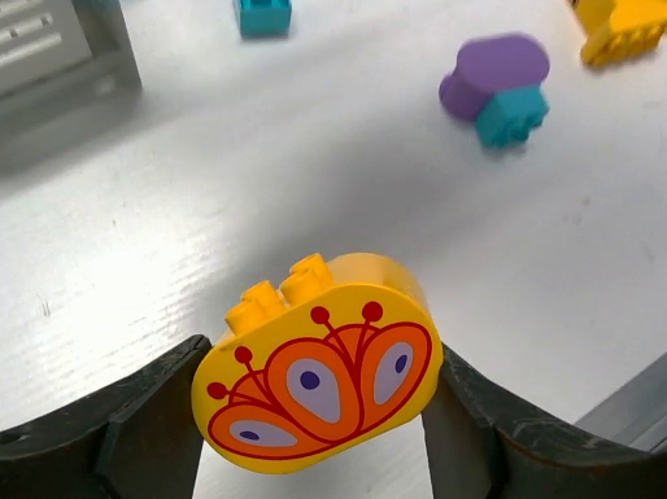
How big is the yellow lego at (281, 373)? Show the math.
True size ≈ 6.1 cm
Opposite edges: (194, 413), (425, 308)
Size in pixels = sqrt((425 - 194)^2 + (413 - 308)^2) = 254 px
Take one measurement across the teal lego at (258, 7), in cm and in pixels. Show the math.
True size ≈ 3.3 cm
Opposite edges: (235, 7), (291, 7)
Size in pixels = 291 - 235 = 56 px
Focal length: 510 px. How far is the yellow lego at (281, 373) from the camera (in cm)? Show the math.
Depth = focal length * true size / size in pixels = 510 * 6.1 / 254 = 12.2 cm
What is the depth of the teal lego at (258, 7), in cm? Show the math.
Depth = focal length * true size / size in pixels = 510 * 3.3 / 56 = 30.1 cm
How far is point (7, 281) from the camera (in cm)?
26.2
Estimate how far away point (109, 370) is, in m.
0.260
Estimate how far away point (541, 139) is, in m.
0.341
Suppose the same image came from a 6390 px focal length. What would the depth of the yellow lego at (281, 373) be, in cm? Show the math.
Depth = focal length * true size / size in pixels = 6390 * 6.1 / 254 = 153.5 cm
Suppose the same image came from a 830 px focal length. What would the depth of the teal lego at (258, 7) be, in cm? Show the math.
Depth = focal length * true size / size in pixels = 830 * 3.3 / 56 = 48.9 cm
